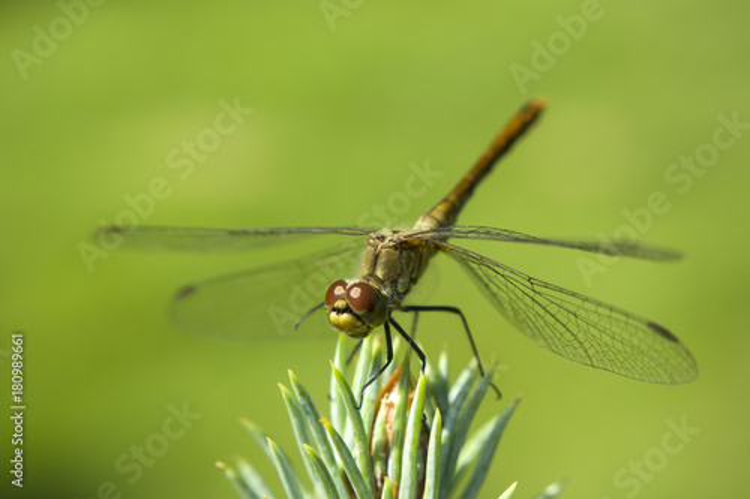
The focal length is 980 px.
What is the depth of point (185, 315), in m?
0.10
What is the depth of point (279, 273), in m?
0.10
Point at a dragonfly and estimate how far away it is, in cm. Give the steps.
Pixel: (404, 270)
Edges: (98, 234), (687, 351)
Size in the image = √((687 - 98)² + (351 - 234)²) = 601 px
Real size ≈ 5.7 cm
Distance = focal length × real size / size in the image = 980 × 5.7 / 601 = 9.3 cm
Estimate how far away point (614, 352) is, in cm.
8.6
